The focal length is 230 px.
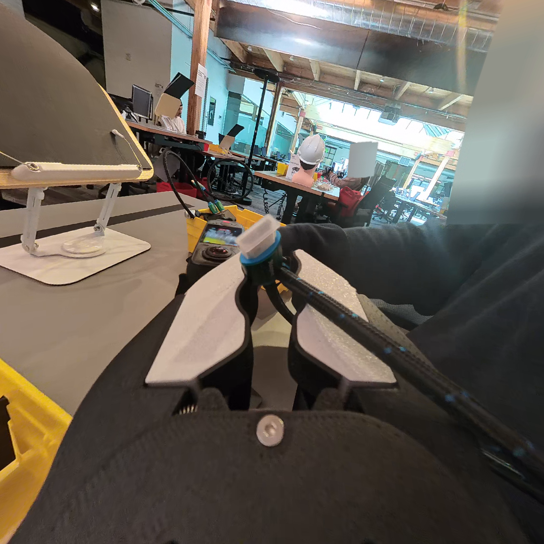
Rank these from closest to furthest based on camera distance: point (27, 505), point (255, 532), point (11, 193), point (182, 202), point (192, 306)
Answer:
point (255, 532)
point (192, 306)
point (27, 505)
point (182, 202)
point (11, 193)

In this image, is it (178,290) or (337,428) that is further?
(178,290)

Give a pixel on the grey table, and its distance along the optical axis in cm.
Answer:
(88,318), 33.6 cm

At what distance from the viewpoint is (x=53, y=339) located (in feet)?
0.97

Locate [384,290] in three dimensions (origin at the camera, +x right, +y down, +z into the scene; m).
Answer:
(0.187, 0.031, 0.381)

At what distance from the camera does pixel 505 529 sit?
0.131 ft

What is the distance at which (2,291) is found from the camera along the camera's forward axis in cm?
33.9

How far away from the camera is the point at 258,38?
3.71 metres

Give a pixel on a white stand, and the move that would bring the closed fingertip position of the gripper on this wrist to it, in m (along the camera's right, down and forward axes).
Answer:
(73, 253), offset (-0.388, -0.026, 0.303)

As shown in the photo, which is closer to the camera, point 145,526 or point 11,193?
point 145,526

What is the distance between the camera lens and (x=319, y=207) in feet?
8.47

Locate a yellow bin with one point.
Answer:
(200,225)

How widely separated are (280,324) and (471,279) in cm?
30.2

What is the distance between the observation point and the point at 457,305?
31.2 centimetres

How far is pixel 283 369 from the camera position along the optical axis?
34.5cm

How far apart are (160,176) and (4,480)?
4015mm

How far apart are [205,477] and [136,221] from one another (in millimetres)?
764

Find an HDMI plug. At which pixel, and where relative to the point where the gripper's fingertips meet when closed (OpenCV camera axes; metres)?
(257,237), offset (-0.006, -0.003, -0.054)

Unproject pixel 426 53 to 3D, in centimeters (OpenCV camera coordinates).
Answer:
(213.9, -303.1, 316.4)

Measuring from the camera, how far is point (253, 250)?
3.66 inches

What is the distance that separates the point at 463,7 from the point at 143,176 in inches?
173.12
